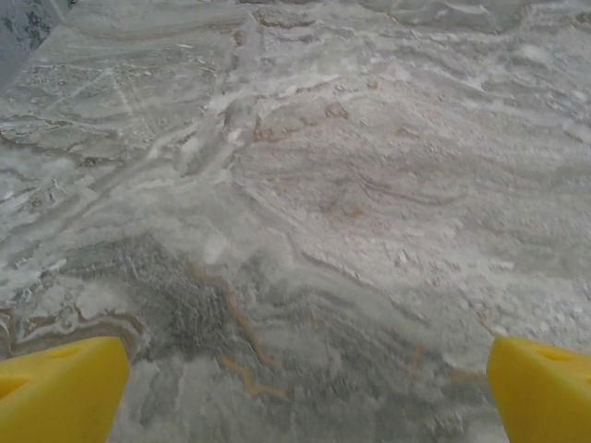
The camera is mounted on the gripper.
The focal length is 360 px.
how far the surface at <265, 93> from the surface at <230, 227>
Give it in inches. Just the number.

4

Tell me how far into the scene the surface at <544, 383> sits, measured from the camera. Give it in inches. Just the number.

3

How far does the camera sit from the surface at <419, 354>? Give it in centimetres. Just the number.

13

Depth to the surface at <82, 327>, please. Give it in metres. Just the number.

0.15

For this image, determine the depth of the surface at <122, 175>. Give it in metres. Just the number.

0.20

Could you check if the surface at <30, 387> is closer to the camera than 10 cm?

yes

